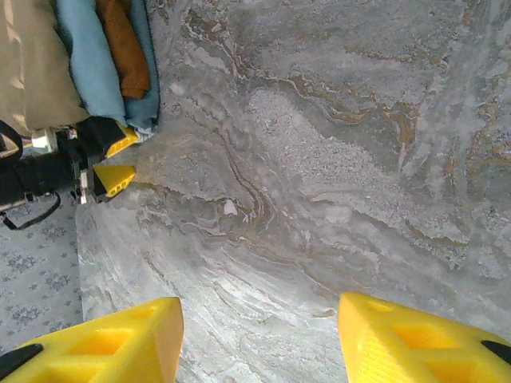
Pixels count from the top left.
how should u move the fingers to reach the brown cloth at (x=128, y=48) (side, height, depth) Left 16.8 cm, up 7.0 cm, forward 38.0 cm.
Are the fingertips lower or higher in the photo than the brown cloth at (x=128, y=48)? Lower.
